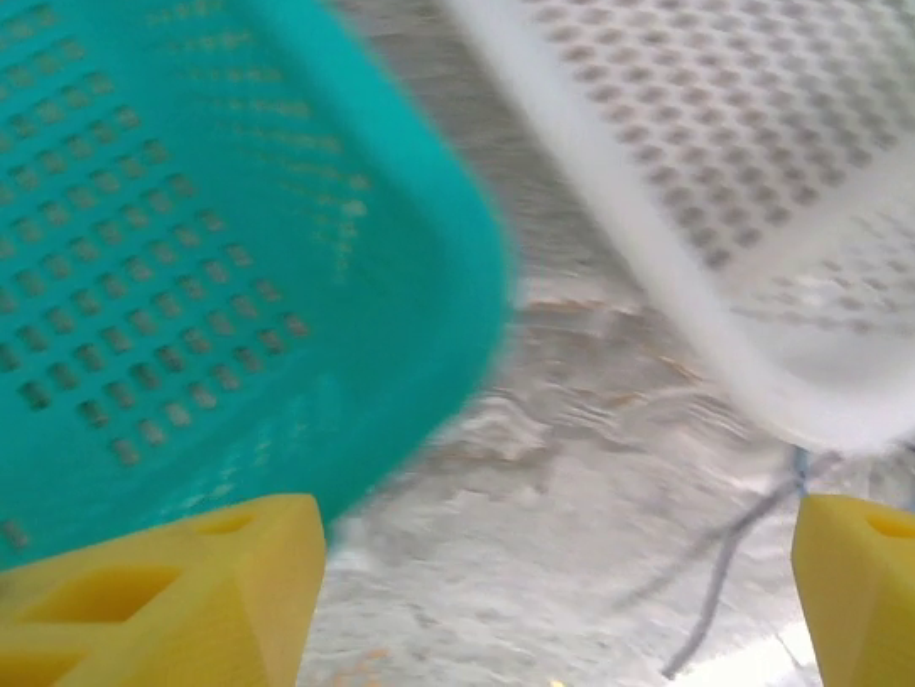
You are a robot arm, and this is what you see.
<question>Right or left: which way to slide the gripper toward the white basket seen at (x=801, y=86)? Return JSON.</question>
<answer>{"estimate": "right"}</answer>
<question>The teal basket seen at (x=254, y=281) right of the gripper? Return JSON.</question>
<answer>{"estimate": false}</answer>
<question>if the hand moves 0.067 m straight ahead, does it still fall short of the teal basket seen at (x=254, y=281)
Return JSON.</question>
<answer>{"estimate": true}</answer>
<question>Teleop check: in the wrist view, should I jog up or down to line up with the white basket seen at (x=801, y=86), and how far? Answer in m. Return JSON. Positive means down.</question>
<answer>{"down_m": -0.027}</answer>
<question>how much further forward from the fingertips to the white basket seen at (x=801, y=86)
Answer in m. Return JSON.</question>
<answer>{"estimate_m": 0.213}</answer>
